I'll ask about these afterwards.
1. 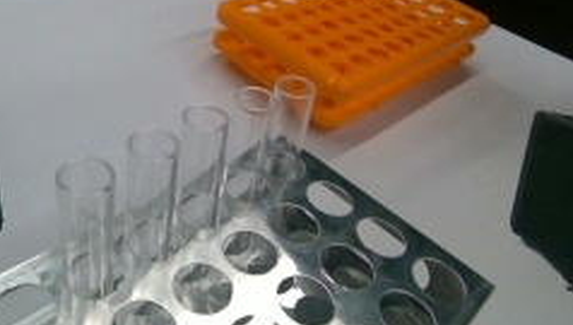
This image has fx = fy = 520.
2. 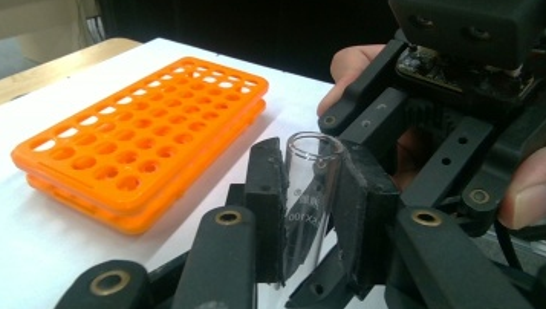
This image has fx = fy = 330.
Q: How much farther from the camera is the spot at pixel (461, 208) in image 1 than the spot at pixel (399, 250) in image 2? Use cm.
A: 29 centimetres.
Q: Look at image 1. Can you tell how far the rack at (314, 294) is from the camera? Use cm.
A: 17 centimetres.
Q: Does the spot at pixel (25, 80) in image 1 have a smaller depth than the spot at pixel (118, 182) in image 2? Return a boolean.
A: False
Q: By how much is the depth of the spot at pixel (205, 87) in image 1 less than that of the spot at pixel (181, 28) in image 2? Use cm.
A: 96 centimetres.
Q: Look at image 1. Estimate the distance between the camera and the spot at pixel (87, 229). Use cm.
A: 14 centimetres.
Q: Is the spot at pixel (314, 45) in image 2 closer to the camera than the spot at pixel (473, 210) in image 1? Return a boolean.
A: False
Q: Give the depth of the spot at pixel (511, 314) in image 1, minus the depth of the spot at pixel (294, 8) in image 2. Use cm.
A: -77 centimetres.
